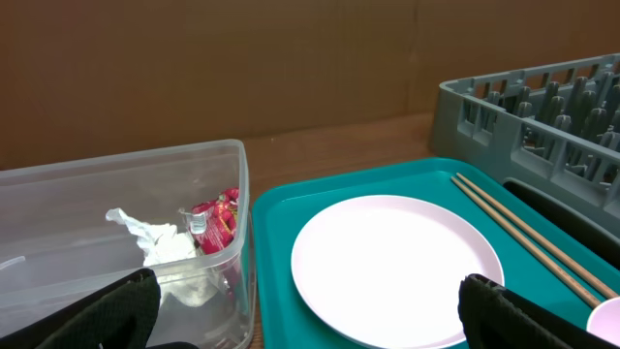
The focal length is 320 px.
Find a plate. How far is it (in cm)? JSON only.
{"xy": [386, 255], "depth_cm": 30.9}
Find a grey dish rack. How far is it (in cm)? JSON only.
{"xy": [528, 120], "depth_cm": 34.0}
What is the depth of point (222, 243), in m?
0.283
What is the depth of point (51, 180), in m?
0.320
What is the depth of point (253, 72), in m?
0.555
